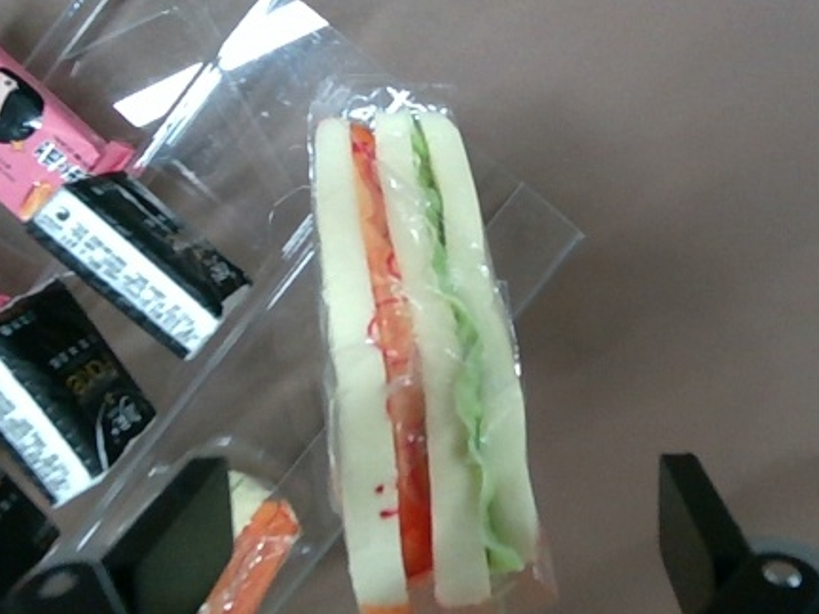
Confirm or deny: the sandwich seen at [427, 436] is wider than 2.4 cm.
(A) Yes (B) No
(A)
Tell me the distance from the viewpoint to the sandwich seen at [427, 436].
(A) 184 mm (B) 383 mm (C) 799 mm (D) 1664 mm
(A)
